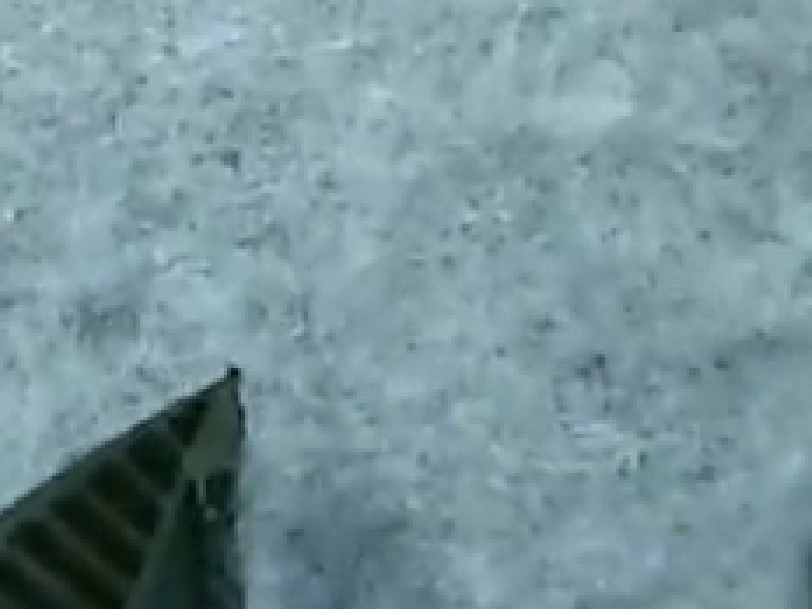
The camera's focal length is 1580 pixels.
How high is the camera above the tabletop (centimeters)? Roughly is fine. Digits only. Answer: 12
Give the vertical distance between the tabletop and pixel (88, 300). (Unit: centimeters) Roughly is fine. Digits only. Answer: 0
